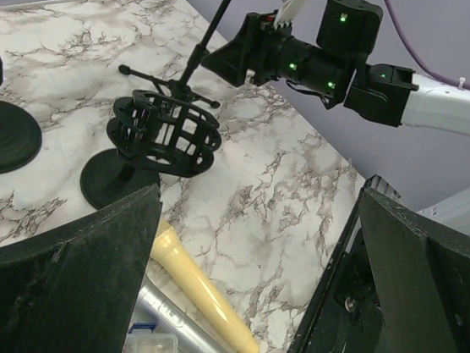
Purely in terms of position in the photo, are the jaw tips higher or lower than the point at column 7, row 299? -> The jaw tips are higher in the photo.
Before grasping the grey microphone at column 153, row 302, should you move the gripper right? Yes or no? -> No
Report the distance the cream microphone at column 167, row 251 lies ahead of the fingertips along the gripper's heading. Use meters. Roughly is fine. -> About 0.10 m along the axis.
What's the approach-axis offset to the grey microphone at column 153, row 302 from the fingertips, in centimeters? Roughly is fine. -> Estimated 4 cm.
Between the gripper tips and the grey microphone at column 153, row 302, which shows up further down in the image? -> The grey microphone at column 153, row 302 is further down in the image.
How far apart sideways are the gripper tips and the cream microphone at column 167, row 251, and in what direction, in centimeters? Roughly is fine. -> Probably 13 cm to the left.
